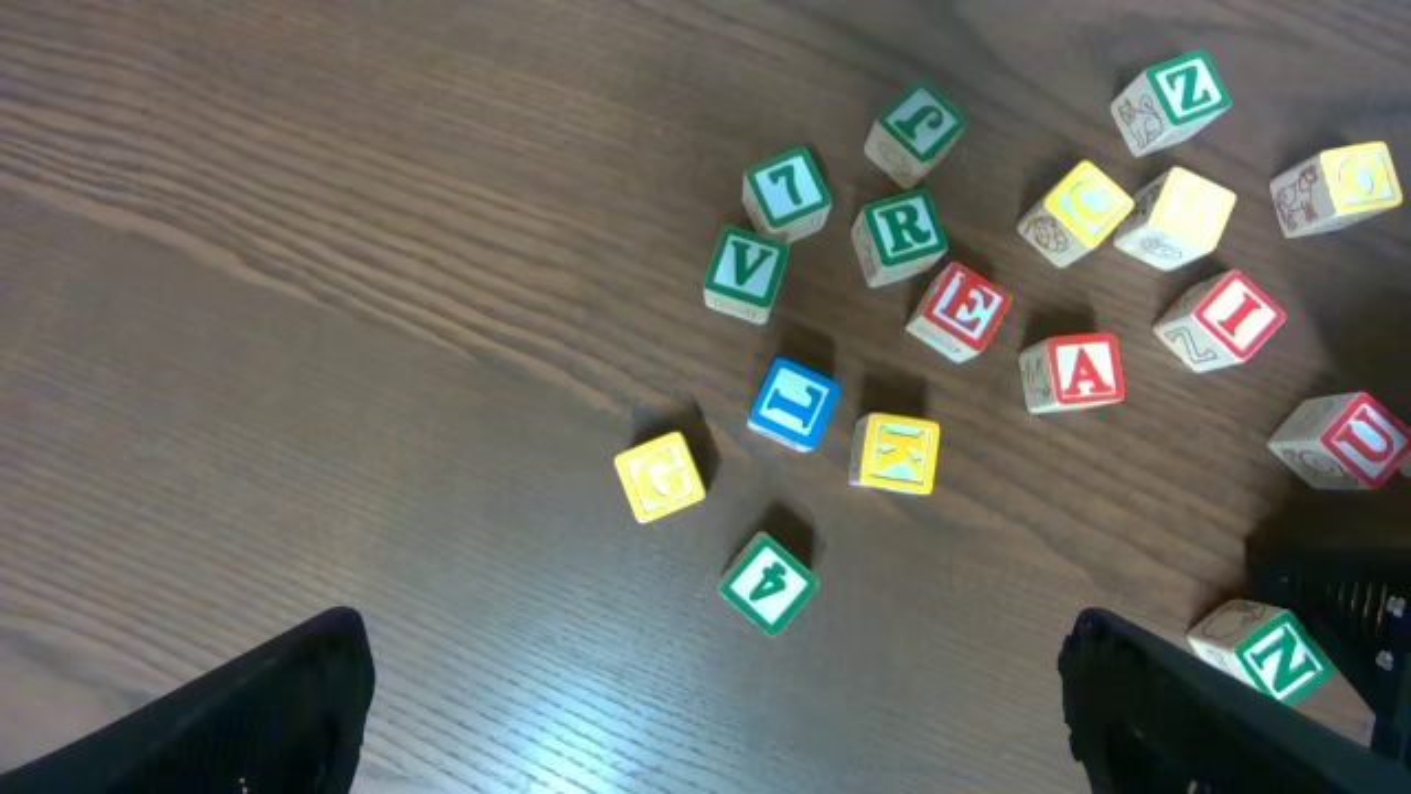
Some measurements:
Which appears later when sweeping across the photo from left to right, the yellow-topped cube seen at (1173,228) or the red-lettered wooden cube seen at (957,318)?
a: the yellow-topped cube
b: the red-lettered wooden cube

a: the yellow-topped cube

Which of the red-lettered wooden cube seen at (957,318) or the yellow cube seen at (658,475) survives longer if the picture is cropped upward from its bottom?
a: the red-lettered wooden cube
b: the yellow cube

a: the red-lettered wooden cube

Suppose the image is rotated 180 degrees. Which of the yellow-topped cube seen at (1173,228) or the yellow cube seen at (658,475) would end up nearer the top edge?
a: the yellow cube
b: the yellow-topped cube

a: the yellow cube

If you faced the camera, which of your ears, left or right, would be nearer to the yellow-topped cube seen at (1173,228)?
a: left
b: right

a: left

